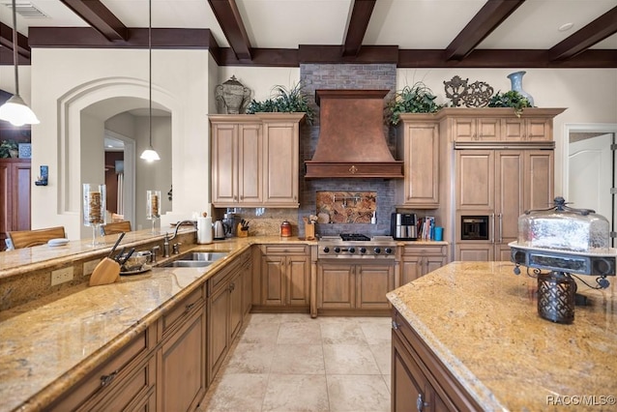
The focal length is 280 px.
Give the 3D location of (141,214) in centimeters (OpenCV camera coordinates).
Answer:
(-349, 17, 590)

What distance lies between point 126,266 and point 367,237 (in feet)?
9.44

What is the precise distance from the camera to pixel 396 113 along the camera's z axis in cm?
394

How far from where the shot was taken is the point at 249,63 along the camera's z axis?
4199 millimetres

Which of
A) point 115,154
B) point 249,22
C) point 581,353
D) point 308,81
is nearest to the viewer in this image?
point 581,353

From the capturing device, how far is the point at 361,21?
129 inches

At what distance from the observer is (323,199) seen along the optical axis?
4.29 meters

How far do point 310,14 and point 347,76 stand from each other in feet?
3.53

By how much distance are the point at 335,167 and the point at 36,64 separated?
4214 millimetres

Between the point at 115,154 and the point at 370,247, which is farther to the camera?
the point at 115,154

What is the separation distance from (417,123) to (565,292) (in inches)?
124

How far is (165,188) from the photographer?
594 centimetres

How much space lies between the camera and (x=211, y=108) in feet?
13.1

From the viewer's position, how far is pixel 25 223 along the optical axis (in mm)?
4694

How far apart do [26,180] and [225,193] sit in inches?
141

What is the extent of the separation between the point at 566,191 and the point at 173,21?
603 centimetres

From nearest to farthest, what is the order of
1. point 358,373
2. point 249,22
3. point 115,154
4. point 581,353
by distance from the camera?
point 581,353 < point 358,373 < point 249,22 < point 115,154

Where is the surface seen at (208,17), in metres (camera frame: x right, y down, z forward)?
(-1.25, -2.34, 3.50)

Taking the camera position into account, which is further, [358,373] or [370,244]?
[370,244]

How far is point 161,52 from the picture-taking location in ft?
12.5

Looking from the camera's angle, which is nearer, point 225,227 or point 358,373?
point 358,373

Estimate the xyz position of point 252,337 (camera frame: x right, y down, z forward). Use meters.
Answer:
(-0.61, 1.44, 3.09)

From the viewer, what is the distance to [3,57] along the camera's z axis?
4.10 meters
